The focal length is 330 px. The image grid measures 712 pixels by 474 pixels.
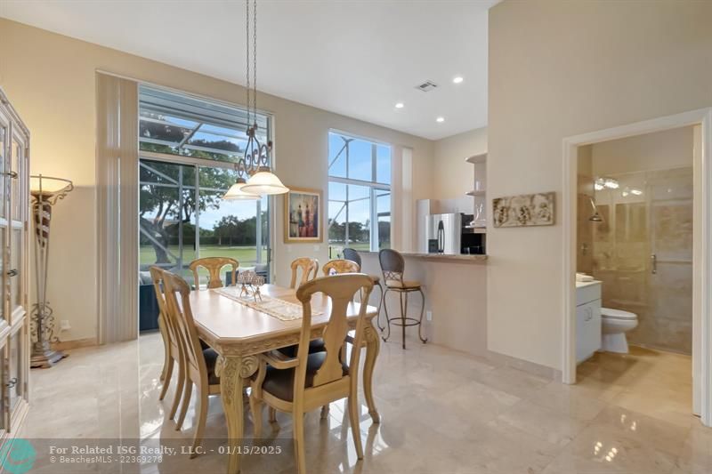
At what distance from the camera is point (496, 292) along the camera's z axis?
336 cm

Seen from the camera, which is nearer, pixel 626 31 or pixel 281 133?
pixel 626 31

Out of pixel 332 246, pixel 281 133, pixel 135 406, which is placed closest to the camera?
pixel 135 406

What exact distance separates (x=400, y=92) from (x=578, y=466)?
15.7 feet

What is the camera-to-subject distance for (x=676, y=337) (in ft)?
11.9

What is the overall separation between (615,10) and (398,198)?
15.0ft

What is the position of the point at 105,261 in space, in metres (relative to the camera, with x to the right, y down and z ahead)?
(-2.93, 0.28, 3.84)

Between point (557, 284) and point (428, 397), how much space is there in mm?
1513

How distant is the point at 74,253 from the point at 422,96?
5062 mm

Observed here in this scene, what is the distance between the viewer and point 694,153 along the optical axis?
2.32m

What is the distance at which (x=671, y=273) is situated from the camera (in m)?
3.73

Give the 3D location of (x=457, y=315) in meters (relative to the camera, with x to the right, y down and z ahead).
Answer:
(1.14, 0.89, 3.71)

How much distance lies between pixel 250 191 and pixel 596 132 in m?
2.89

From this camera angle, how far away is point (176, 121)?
452cm

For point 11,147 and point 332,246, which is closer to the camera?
point 11,147

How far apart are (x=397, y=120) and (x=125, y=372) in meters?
5.54

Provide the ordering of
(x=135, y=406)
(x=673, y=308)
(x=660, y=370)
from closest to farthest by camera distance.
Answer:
(x=135, y=406) → (x=660, y=370) → (x=673, y=308)

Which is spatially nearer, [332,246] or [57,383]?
[57,383]

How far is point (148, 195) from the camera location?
4371 mm

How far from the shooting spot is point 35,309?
346 centimetres

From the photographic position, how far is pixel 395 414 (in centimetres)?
234

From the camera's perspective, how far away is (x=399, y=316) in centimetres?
437

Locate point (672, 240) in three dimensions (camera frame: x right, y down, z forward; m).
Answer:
(3.59, 0.04, 3.72)
